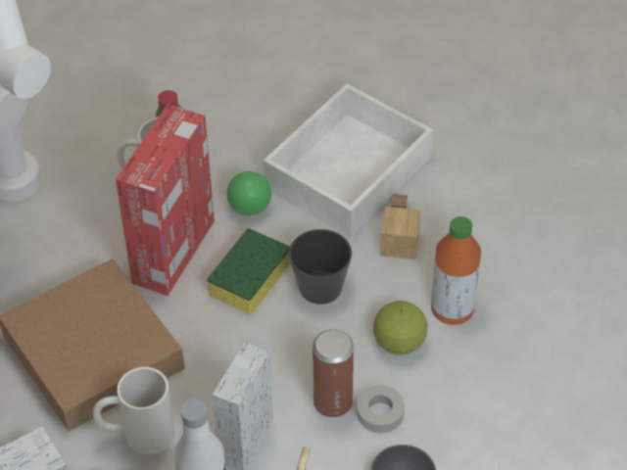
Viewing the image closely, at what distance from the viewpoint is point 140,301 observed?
209.4 centimetres

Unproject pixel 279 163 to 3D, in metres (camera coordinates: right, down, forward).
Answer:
(-0.051, -0.108, 2.278)

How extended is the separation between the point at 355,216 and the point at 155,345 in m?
0.362

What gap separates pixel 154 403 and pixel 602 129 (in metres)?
0.848

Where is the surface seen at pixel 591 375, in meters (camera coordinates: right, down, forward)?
(0.379, 0.192, 2.066)

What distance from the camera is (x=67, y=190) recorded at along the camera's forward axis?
2.293 m

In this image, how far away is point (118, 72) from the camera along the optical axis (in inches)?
96.75

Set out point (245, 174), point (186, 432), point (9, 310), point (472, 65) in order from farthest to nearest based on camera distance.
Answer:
point (472, 65) > point (245, 174) > point (9, 310) > point (186, 432)

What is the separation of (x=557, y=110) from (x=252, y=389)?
2.604 feet

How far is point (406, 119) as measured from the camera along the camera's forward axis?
7.549 feet

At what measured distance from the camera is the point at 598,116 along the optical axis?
7.829 feet

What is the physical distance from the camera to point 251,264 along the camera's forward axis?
84.52 inches

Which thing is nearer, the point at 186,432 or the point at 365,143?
the point at 186,432

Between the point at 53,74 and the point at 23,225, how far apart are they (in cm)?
32.2

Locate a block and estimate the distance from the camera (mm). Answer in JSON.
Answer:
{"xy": [400, 232], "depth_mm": 2167}

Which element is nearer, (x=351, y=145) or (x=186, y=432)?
(x=186, y=432)

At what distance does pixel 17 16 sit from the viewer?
1880mm

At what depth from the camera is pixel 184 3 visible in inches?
101.03
